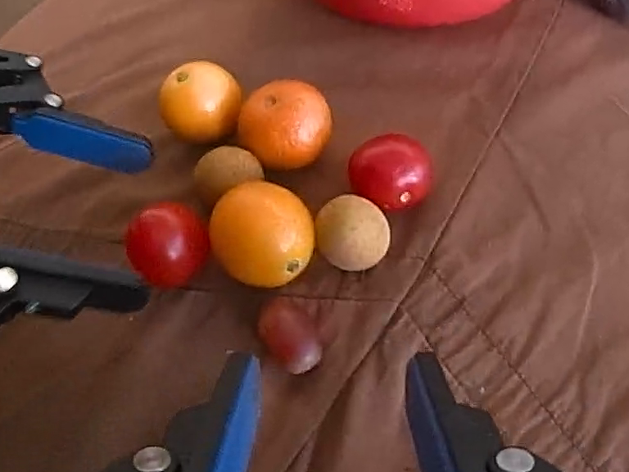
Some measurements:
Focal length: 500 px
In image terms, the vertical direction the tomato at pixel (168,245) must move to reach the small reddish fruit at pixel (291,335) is down.
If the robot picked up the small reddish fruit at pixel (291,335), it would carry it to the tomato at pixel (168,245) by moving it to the left in the frame.
